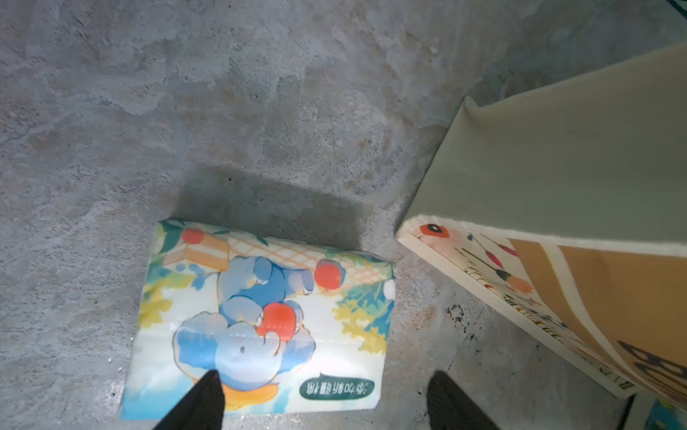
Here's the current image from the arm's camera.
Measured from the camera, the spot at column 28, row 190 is 153 millimeters away.
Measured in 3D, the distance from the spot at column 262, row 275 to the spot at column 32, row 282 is 138 millimeters.
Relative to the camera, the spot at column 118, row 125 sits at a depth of 170 millimeters.
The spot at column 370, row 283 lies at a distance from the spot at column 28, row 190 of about 204 millimeters.
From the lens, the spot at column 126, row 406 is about 124 millimeters away.
